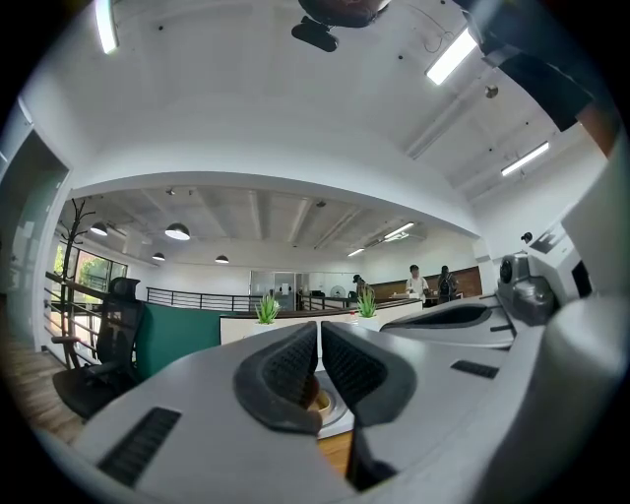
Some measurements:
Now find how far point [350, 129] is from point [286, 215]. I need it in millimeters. 2534
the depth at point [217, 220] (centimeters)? 364.4
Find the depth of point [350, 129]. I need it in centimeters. 178.0
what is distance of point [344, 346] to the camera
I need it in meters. 0.081
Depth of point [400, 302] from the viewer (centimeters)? 122.6
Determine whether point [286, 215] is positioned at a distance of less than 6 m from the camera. Yes.
